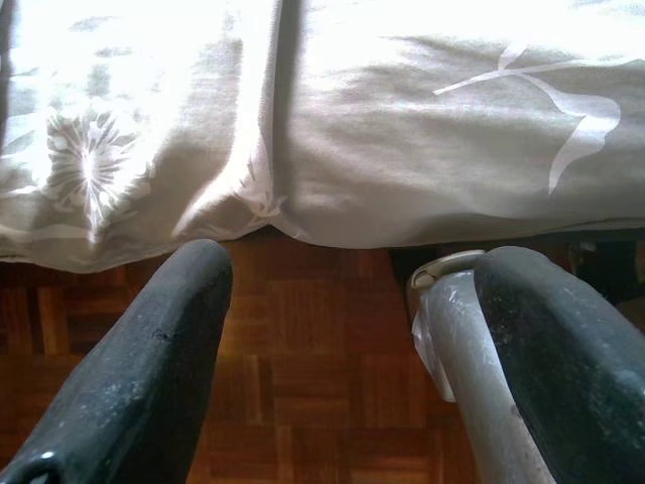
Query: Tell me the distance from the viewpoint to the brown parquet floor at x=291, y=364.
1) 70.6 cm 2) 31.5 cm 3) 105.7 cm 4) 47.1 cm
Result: 1
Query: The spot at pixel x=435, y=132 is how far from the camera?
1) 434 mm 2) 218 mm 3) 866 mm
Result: 2
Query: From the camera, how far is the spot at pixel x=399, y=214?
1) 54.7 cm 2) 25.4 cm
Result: 2
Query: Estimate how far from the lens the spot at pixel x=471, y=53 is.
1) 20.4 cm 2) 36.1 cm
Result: 1
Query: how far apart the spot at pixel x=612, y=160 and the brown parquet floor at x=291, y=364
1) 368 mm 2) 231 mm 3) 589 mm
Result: 3
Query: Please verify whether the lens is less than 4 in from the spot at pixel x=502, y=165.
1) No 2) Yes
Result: 1
